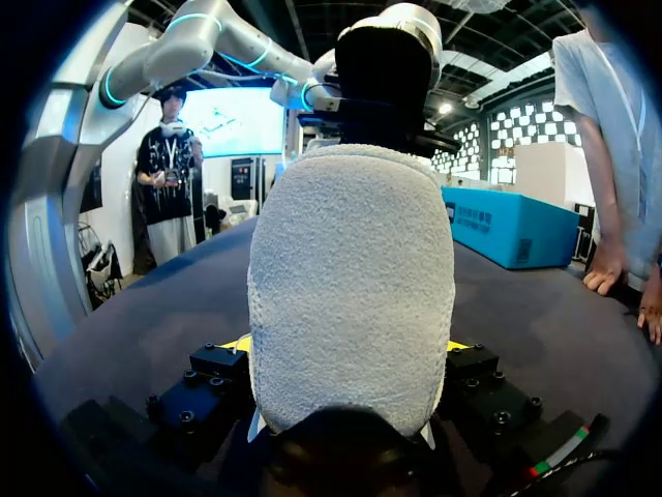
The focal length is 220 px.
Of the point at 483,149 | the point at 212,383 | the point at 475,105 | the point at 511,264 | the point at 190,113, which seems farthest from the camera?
the point at 483,149

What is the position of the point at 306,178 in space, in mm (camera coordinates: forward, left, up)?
(66, 12, 24)

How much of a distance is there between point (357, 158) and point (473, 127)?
24.806 feet

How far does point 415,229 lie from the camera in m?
0.064

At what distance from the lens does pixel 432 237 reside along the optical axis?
65 mm

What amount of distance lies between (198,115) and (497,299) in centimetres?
220.0

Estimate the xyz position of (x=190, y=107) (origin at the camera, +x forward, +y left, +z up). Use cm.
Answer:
(120.9, 135.6, 129.1)

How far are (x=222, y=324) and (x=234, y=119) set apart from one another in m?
1.916

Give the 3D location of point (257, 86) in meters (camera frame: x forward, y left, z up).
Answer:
(1.363, 0.772, 1.466)

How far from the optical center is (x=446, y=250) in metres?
0.066

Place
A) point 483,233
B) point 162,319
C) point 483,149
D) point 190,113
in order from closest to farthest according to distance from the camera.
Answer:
1. point 162,319
2. point 483,233
3. point 190,113
4. point 483,149

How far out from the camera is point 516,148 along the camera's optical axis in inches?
153.76

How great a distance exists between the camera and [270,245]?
6.4 centimetres

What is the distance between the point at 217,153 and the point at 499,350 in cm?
200.4

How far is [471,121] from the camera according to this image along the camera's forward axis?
201.97 inches

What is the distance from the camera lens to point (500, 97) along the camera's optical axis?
369.5 centimetres

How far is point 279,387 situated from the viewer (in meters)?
0.055

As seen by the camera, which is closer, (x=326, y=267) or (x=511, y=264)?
(x=326, y=267)

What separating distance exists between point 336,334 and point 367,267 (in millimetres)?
21

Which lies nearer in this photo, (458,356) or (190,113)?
(458,356)

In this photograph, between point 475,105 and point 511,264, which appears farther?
point 475,105

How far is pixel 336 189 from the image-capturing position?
0.064 metres

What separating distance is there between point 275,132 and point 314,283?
6.300 feet
